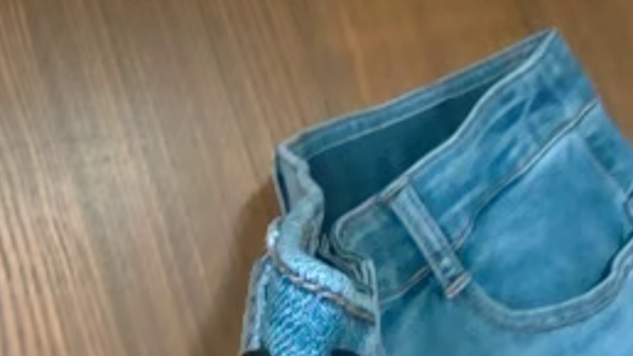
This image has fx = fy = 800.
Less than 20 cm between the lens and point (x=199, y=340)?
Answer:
No.
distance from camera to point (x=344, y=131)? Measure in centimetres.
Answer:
34.6 cm.
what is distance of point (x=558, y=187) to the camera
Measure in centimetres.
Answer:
37.1 cm.
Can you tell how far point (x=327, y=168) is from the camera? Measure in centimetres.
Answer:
33.9 cm.
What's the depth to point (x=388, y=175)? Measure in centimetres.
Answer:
34.6 cm.
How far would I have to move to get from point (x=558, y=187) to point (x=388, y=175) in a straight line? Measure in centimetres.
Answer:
8.4 cm.
